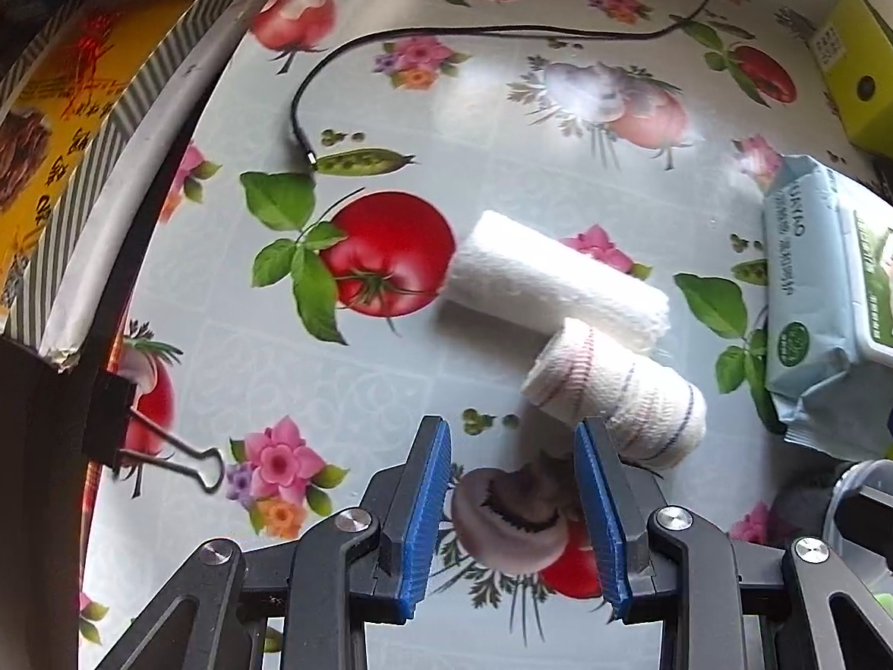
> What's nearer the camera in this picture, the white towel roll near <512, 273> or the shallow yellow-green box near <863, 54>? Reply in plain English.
Of the two, the white towel roll near <512, 273> and the shallow yellow-green box near <863, 54>, the one nearest the camera is the white towel roll.
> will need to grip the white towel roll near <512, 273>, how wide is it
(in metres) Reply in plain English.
For the white towel roll near <512, 273>, the width is 0.042 m.
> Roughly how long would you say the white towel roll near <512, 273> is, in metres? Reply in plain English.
Taking its longest dimension, the white towel roll near <512, 273> measures about 0.101 m.
